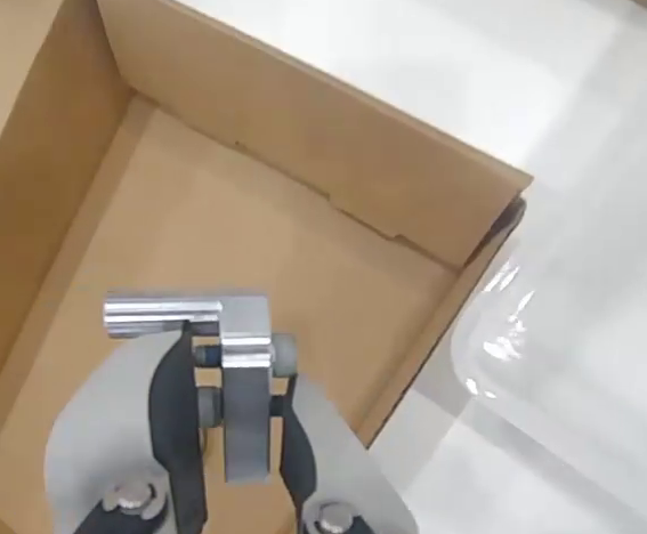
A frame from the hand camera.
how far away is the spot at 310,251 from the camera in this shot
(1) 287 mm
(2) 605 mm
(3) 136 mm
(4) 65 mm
(1) 287 mm
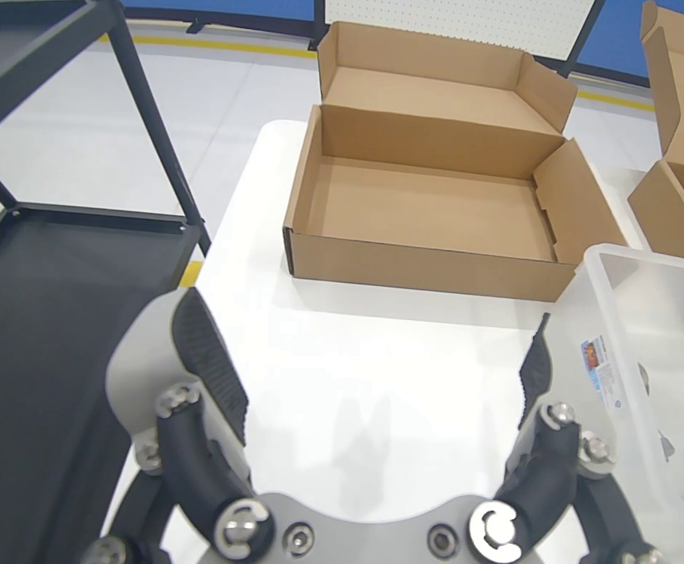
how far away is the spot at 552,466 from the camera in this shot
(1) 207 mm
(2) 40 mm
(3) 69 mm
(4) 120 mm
(3) 69 mm
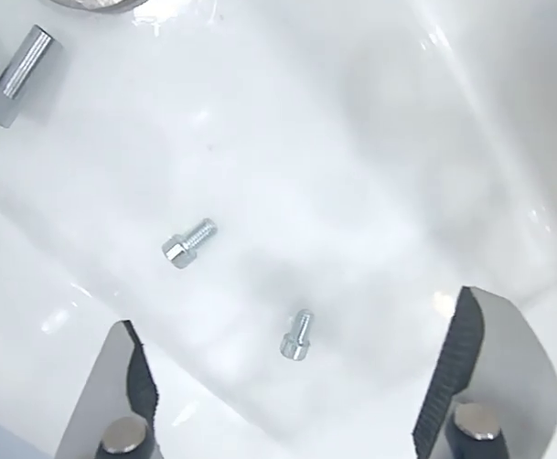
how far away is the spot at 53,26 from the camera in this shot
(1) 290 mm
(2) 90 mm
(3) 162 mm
(3) 162 mm
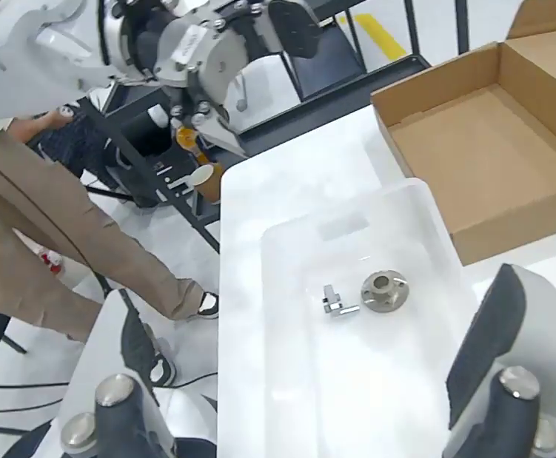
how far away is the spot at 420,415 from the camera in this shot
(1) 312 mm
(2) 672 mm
(1) 312 mm
